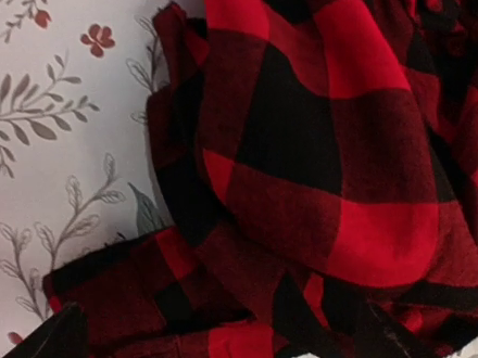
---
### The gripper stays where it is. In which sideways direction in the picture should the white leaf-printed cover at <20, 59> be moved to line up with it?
Right.

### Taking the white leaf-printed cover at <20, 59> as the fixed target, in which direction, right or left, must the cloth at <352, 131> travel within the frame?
Left.

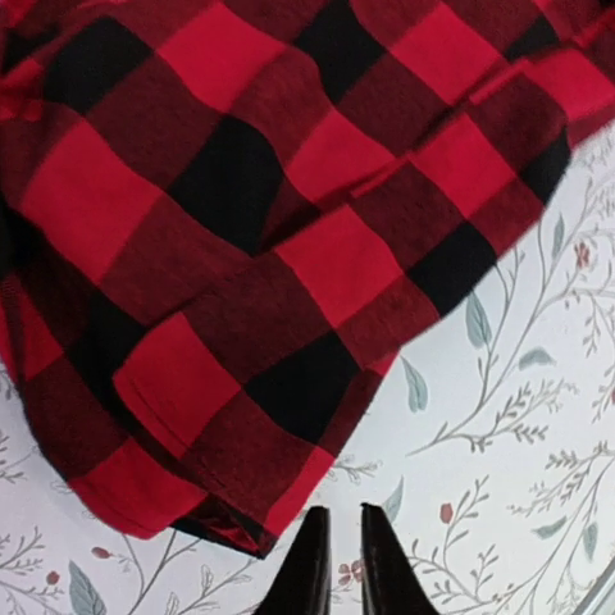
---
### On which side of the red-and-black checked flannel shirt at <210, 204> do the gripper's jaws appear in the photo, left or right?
Right.

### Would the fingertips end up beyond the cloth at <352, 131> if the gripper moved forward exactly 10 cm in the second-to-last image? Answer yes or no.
Yes.

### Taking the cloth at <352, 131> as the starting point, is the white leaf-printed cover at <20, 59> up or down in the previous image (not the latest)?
Up.

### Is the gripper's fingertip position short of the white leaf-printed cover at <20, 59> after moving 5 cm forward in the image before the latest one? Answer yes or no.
Yes.

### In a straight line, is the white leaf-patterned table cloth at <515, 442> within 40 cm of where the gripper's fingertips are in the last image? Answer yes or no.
Yes.

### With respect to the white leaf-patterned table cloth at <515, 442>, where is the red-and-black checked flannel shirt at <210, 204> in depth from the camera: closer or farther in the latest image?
Closer.

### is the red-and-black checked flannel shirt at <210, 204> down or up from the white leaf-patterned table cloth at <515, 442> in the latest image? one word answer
Up.

